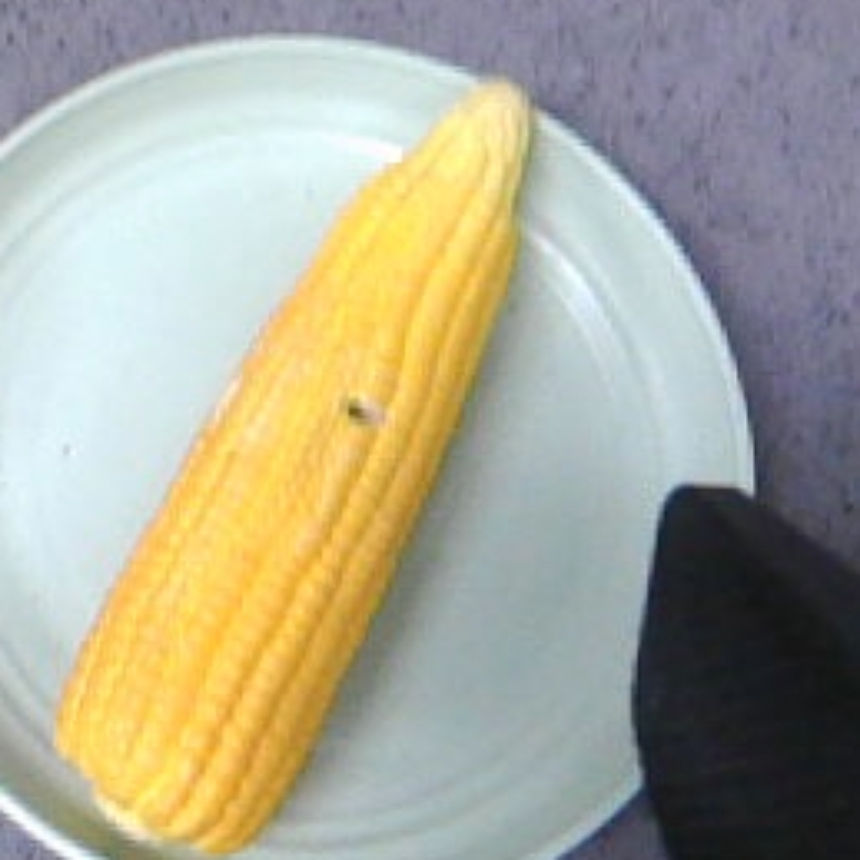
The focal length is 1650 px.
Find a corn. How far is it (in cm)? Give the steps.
Location: (244, 599)
Opposite edges: (132, 827), (503, 84)
Size in the image = sqrt((503 - 132)^2 + (827 - 84)^2) = 830 px
Actual size: about 17.7 cm
Depth = focal length * actual size / size in the image = 1650 * 17.7 / 830 = 35.2 cm
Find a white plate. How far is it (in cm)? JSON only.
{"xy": [68, 323], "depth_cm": 38.9}
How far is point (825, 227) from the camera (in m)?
0.41
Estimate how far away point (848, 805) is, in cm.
9.0
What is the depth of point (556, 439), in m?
0.38
